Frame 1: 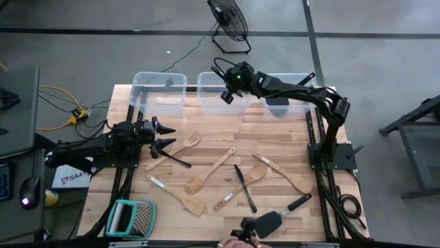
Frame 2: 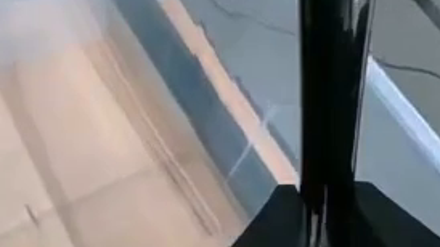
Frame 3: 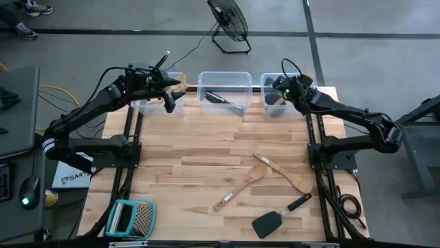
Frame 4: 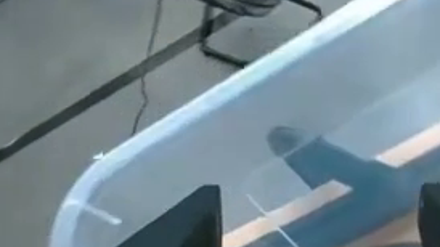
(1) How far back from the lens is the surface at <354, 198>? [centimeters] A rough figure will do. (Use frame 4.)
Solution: I'd say 29 cm.
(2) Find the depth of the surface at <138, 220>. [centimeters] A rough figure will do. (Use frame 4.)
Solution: Roughly 22 cm.
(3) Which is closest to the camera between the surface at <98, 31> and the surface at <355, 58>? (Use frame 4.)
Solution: That would be the surface at <355, 58>.
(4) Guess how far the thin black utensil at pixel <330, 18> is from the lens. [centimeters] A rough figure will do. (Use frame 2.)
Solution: The depth is 8 cm.
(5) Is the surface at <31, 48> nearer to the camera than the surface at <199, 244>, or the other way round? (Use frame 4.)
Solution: I'd say the surface at <199, 244>.
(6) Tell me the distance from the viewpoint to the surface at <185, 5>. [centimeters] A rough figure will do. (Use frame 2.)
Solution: Approximately 24 cm.
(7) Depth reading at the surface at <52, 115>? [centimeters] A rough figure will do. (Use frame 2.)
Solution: The surface at <52, 115> sits about 33 cm away.
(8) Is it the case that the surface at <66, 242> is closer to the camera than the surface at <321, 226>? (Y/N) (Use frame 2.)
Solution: N
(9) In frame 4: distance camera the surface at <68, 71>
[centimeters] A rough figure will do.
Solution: It's about 226 cm away.
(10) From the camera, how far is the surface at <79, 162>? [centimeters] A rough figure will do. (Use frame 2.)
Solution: Somewhere near 32 cm.
